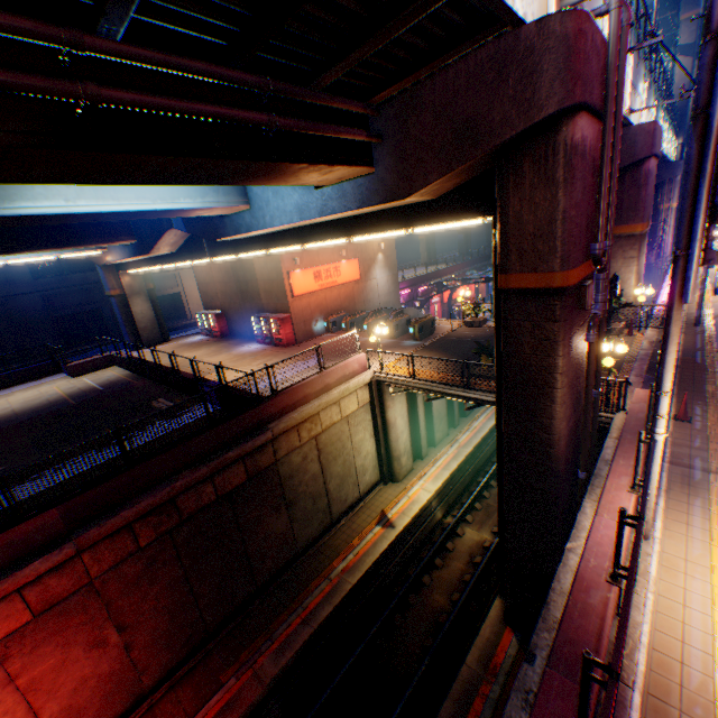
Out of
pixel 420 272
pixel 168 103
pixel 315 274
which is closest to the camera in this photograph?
pixel 168 103

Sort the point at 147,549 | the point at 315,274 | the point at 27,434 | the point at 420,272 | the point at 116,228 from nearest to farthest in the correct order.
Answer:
the point at 147,549 < the point at 27,434 < the point at 116,228 < the point at 315,274 < the point at 420,272

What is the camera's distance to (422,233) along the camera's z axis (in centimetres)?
5928

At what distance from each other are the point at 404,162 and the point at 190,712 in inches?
637

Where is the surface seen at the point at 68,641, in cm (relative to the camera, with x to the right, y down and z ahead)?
(-750, 729, 928)

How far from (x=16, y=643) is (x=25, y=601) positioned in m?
0.98

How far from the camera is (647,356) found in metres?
14.5

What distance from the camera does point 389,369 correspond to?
16.5 metres

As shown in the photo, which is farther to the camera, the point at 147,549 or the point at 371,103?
the point at 147,549

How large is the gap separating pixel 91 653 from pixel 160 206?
488 inches

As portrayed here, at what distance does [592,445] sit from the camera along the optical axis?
415 inches

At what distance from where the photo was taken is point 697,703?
4.68 m

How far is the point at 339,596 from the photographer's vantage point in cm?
1333

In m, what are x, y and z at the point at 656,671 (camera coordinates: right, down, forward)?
(4.20, 4.40, 5.06)

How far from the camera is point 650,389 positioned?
8141 mm

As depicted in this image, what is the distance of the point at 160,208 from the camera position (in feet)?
33.4

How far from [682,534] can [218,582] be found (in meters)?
13.1

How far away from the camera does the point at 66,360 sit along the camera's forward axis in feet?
76.9

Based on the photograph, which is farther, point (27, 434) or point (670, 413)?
point (27, 434)

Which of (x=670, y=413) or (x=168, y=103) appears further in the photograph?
(x=670, y=413)

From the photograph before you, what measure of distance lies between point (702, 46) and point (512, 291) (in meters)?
4.38

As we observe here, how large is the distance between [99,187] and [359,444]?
13562 millimetres

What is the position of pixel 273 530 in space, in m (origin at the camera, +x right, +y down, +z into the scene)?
(-3.33, 6.64, 13.93)
